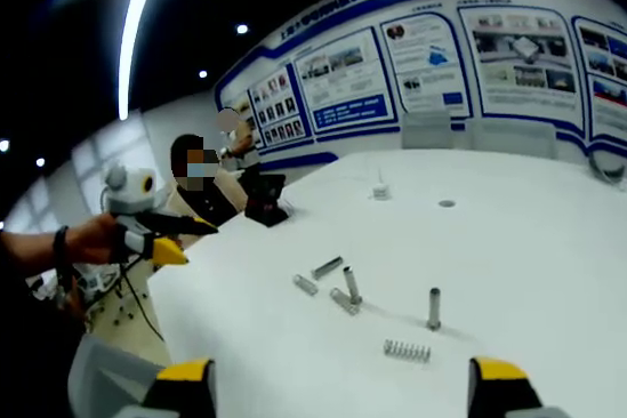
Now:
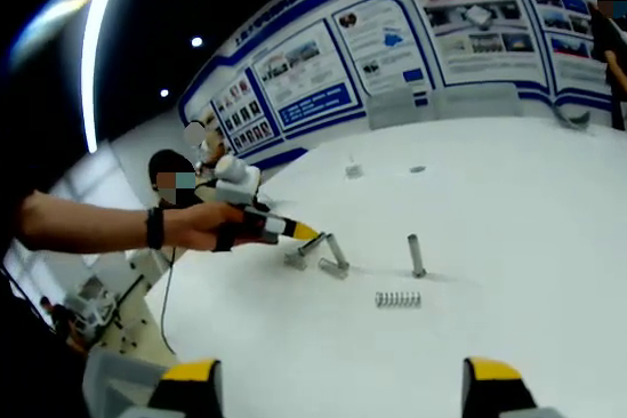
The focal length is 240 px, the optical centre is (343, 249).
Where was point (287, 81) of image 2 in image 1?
[326, 83]
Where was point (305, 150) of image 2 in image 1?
[334, 156]
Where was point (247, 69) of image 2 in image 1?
[288, 64]
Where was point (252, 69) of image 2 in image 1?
[294, 65]
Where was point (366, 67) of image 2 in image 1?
[407, 83]
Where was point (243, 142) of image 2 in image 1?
[274, 136]
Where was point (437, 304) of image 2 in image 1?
[446, 362]
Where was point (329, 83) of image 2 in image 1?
[368, 93]
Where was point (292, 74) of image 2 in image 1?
[333, 78]
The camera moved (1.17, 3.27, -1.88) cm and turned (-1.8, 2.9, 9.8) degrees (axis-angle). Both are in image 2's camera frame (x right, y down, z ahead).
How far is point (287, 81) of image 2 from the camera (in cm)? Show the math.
Same point in image 1: (326, 83)
Lens distortion: too large to triangulate
Depth: about 217.0 cm
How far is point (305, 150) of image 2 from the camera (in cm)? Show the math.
Same point in image 1: (334, 156)
Lens distortion: too large to triangulate
Depth: about 278.9 cm
